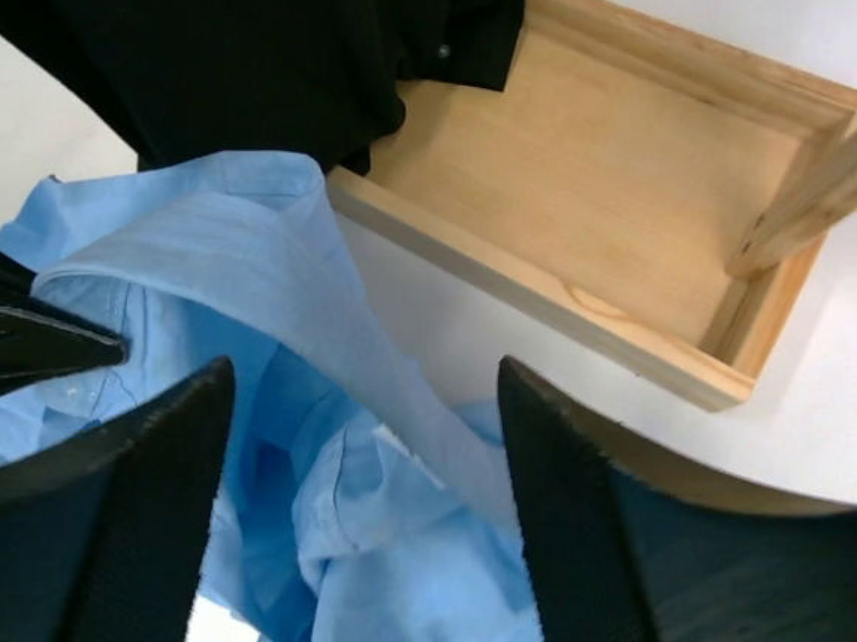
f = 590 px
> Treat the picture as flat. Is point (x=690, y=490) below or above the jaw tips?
below
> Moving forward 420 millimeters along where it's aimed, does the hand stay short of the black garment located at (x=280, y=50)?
nope
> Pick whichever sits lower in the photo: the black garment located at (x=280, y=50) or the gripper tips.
the gripper tips
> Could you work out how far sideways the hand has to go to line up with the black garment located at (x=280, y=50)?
left: 46 millimeters
